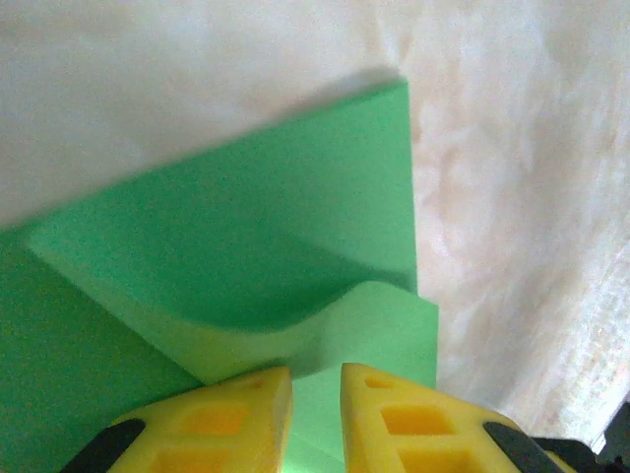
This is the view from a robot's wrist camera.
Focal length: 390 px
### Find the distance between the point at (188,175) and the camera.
Around 6.3 centimeters.

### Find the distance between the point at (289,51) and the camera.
Around 6.9 centimeters.

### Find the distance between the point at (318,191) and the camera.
Around 8.0 centimeters.

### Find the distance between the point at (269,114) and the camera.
Around 7.0 centimeters.

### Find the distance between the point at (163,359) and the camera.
Around 6.8 centimeters.

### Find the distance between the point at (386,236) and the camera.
Around 9.9 centimeters.

